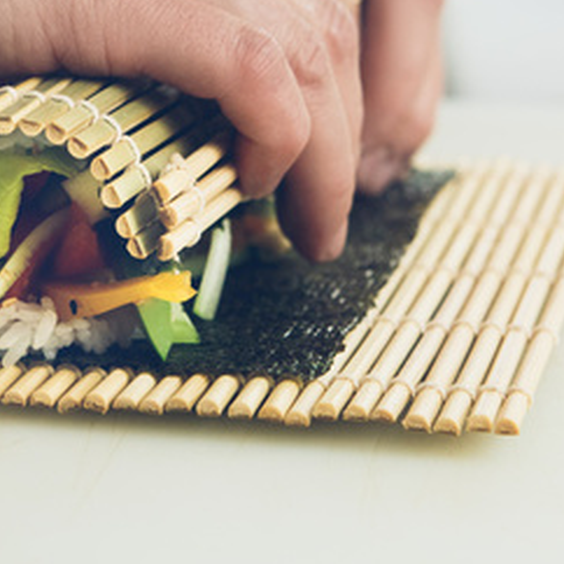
the bamboo stick @ (460, 304) z-depth: 61.1 cm.
the nori seaweed sheet @ (287, 297) z distance from camera: 61.9 cm.
distance camera to the bamboo sushi mat @ (385, 362): 56.5 cm.
the surface at (199, 469) depth from viewpoint: 53.6 cm.
Euclidean the surface at (110, 159)–the nori seaweed sheet @ (287, 297): 8.7 cm.
depth to the surface at (36, 250): 58.2 cm.
3D distance between the bamboo sushi mat @ (385, 362) and the bamboo stick @ (460, 304): 5.1 cm.
